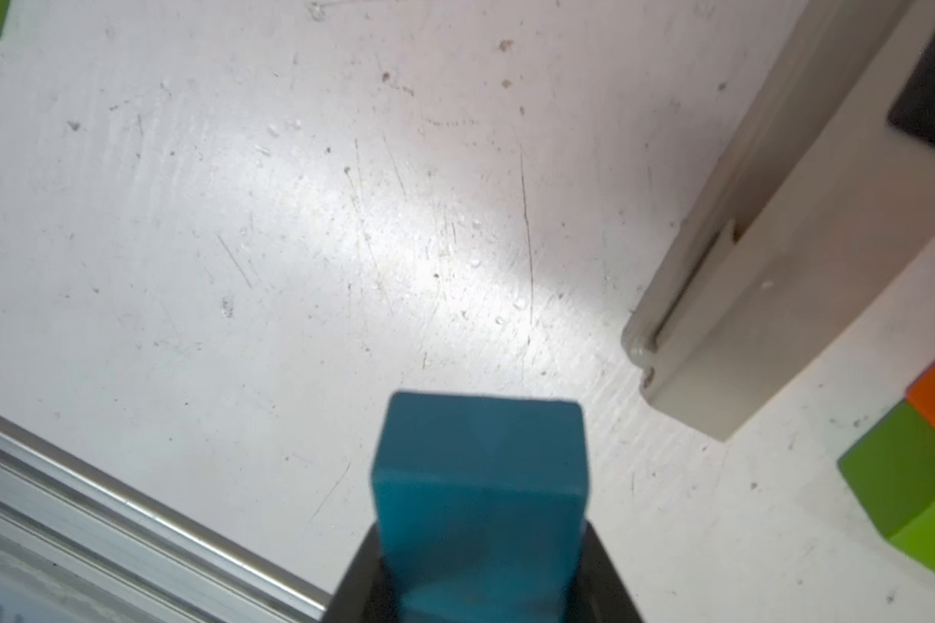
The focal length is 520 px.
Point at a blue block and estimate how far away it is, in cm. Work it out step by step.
Pixel: (482, 463)
Edges: (379, 529), (579, 540)
Apparent size = sqrt((579 - 379)^2 + (540 - 529)^2) = 200 px
True size: about 3.0 cm
Depth = focal length * true size / apparent size = 520 * 3.0 / 200 = 7.8 cm
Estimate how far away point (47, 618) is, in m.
0.260
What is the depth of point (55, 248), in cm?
19.0
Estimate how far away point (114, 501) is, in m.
0.227
